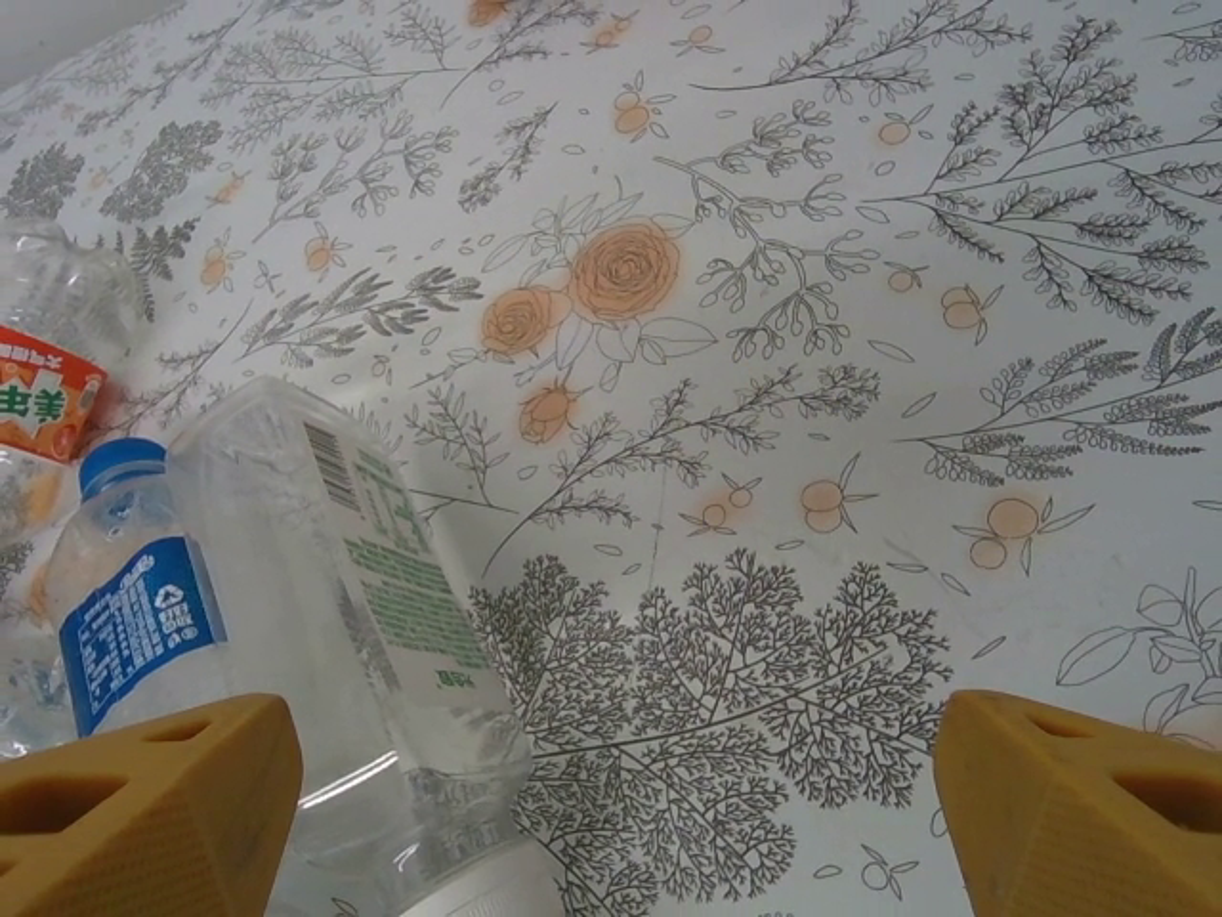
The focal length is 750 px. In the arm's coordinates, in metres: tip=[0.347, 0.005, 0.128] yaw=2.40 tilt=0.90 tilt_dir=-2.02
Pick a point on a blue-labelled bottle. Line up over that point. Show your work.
Blue-labelled bottle: pixel (144, 612)
Where the gripper would land: (769, 747)
Offset right in the image: about -0.154 m
Offset up in the image: about 0.035 m
Image right, in the arm's axes = (cos(yaw), sin(yaw)) = (cos(2.40), sin(2.40)) = (-0.737, 0.675)
Image up, in the arm's axes = (-sin(yaw), cos(yaw)) = (-0.675, -0.737)
Move = offset right * image right + offset up * image up = -0.154 * (-0.737, 0.675) + 0.035 * (-0.675, -0.737) = (0.090, -0.130) m
New position = tip + move = (0.347, 0.005) + (0.090, -0.130) = (0.437, -0.125) m
Distance to move = sqrt(0.090^2 + (-0.130)^2) = 0.158 m
Lined up before the move (within 0.02 m)? 0.158 >= 0.02, so no
